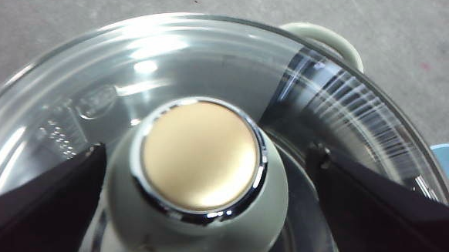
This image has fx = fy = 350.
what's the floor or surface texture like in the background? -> It's a gray, slightly mottled surface with a rough, speckled look.
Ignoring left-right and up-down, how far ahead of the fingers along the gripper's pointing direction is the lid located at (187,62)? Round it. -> 10 centimetres.
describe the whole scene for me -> The camera is looking down at a transparent glass lid with a pale knob in the middle, its cap gold-toned and ringed in shiny metal. Dark, blurry gripper fingers come in from the left and right on either side of the knob. A pale green handle-like loop sticks out past the rim at the top, a bit of light blue shows at the right edge, and the background is a gray surface.
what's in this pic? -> A close-up from above of a clear glass lid with a round knob that has a gold-toned top and a shiny silver ring.
